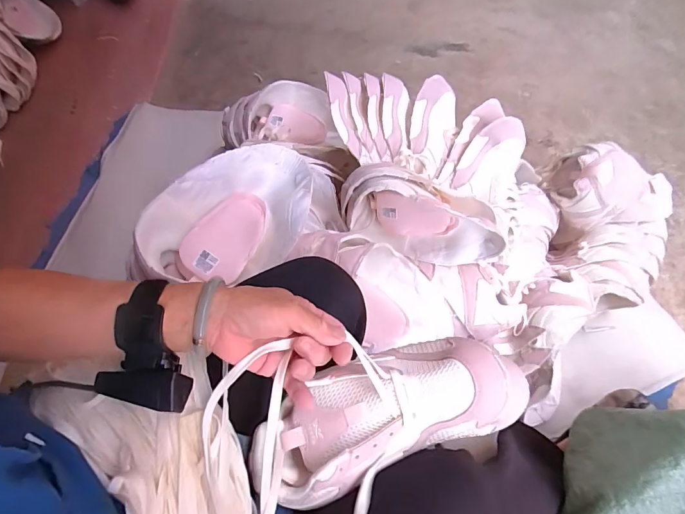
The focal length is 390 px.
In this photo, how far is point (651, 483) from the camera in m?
0.444

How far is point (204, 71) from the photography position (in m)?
1.330

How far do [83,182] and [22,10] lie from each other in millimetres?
746

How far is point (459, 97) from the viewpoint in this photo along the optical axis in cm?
121.4

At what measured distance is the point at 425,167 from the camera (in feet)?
2.136

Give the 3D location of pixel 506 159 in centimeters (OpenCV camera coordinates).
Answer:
(25.7, -15.4, 63.4)

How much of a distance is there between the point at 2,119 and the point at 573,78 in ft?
5.722

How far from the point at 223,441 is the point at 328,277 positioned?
19.0cm

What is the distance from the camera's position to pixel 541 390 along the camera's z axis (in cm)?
69.4

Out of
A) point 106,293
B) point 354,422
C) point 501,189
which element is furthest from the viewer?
point 501,189

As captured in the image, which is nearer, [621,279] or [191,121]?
[621,279]

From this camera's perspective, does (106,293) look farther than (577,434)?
No

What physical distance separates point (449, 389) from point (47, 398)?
0.353m

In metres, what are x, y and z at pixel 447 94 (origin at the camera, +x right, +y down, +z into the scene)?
(0.167, -0.261, 0.639)

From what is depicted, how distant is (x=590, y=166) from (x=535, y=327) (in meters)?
0.303

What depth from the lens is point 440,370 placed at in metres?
0.356

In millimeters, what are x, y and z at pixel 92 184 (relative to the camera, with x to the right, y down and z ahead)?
(-648, -187, 971)

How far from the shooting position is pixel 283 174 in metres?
0.505

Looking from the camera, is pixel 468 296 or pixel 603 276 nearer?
pixel 468 296

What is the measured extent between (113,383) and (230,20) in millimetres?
1314

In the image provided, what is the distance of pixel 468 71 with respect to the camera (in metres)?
1.205

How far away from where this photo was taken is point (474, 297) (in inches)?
23.63

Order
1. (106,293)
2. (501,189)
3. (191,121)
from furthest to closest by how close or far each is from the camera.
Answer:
(191,121)
(501,189)
(106,293)
